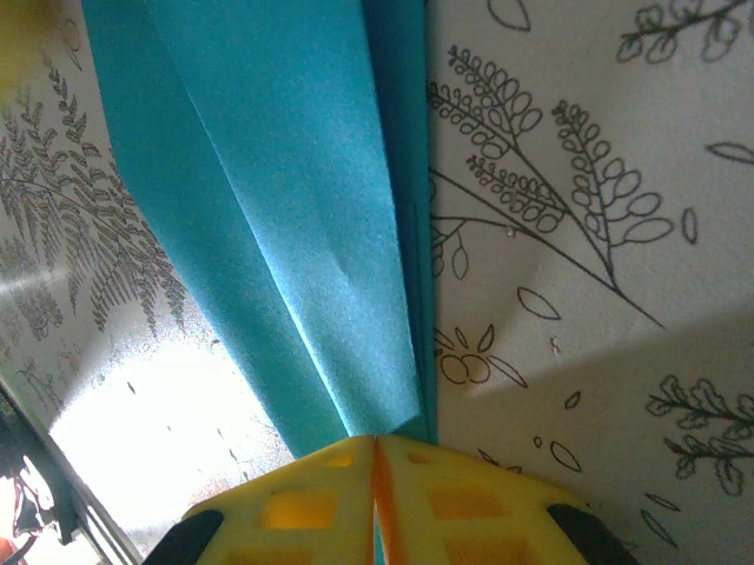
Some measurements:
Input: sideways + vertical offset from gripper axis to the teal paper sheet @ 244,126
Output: The gripper should go 0.025 m left and 0.062 m up.
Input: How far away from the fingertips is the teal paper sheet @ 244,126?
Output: My estimate: 0.069 m.
